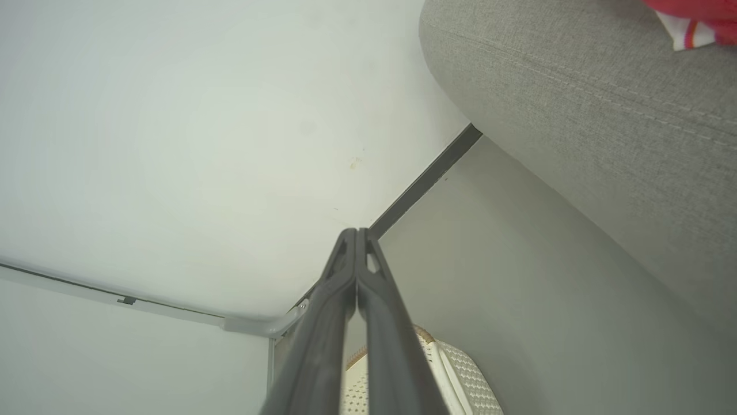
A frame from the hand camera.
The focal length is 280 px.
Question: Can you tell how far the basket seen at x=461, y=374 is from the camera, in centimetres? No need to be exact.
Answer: It's about 39 centimetres away.

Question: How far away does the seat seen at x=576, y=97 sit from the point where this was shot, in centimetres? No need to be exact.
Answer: It's about 18 centimetres away.

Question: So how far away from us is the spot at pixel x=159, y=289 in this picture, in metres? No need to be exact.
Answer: About 0.77 metres.

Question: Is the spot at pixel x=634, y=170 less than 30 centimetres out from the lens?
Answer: yes

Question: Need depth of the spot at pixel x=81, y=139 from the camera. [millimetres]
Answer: About 479 millimetres from the camera.

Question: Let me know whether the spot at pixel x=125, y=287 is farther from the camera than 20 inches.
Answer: yes

